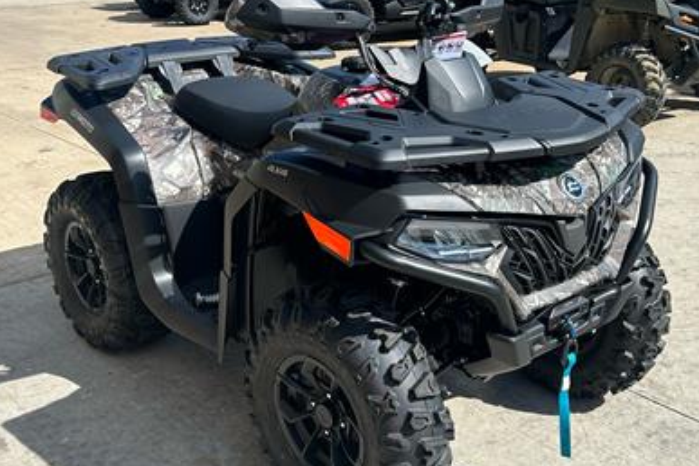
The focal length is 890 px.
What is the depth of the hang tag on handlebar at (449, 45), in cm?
250.2
